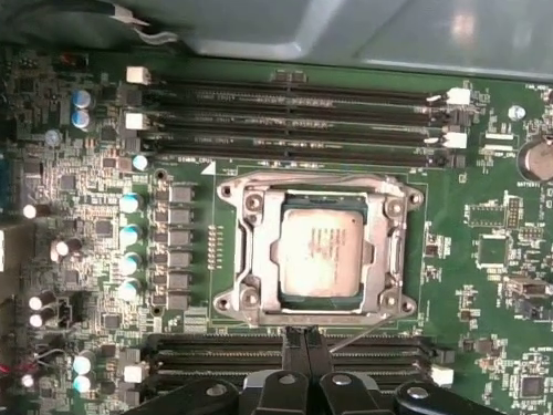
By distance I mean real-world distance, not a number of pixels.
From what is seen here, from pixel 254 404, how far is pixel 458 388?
0.17m

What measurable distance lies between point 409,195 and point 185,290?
123mm

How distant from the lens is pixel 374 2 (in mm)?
139

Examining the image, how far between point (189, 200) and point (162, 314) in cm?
6.0

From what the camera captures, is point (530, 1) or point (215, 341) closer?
point (530, 1)

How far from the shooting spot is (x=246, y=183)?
0.702 feet

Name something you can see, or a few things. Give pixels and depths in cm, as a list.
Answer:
- socket [317,248]: 21.5 cm

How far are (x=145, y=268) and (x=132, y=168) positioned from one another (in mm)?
49

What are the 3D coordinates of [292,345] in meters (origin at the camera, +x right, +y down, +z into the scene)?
(0.005, 0.046, 0.146)

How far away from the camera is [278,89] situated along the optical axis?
212 mm

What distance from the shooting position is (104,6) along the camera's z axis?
157 millimetres

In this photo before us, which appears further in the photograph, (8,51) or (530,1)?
(8,51)

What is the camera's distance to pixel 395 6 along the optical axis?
14.0 cm

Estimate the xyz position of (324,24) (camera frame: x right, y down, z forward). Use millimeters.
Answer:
(18, -68, 163)

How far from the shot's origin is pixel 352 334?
228 mm

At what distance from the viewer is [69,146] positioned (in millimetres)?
209

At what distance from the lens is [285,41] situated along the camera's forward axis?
199mm

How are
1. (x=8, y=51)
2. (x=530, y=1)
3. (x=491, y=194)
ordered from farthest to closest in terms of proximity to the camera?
(x=491, y=194) > (x=8, y=51) > (x=530, y=1)
